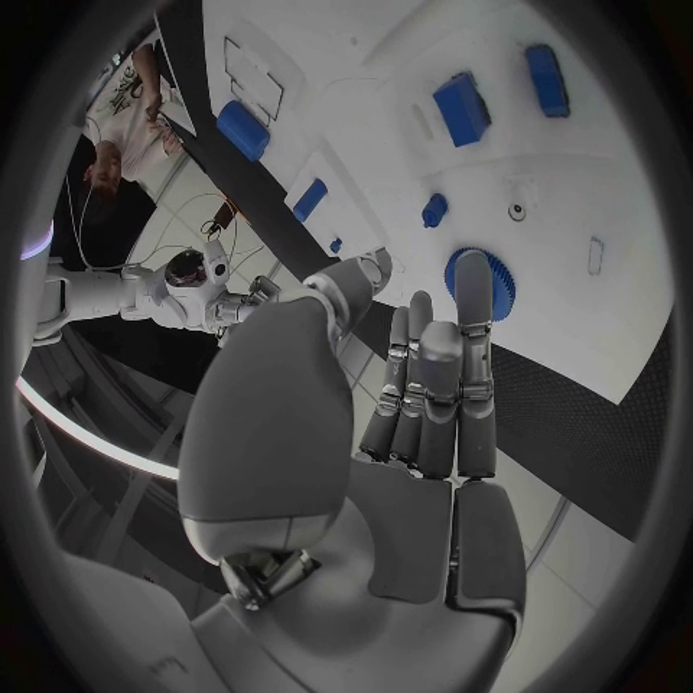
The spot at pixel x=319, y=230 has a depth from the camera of 260 mm.
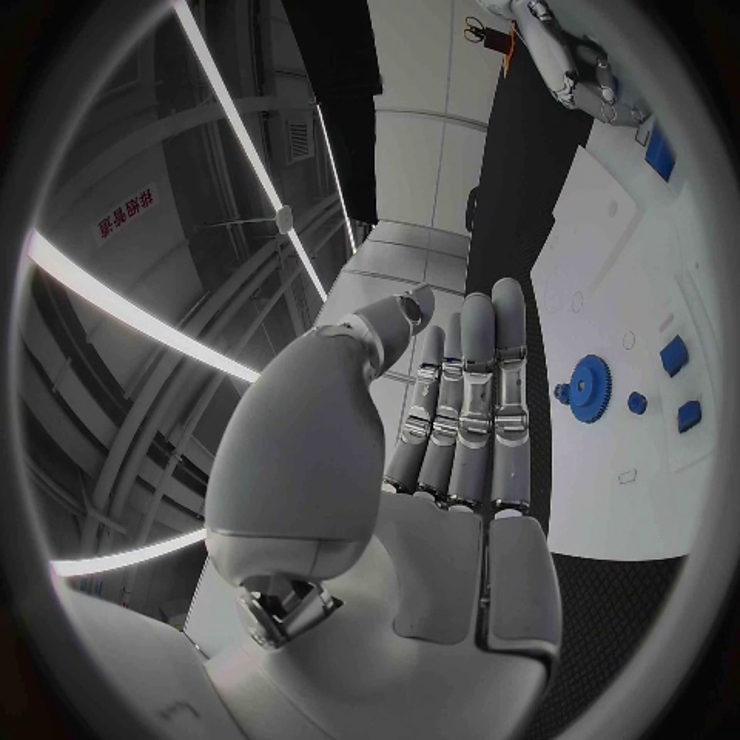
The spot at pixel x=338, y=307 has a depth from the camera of 1807 mm.
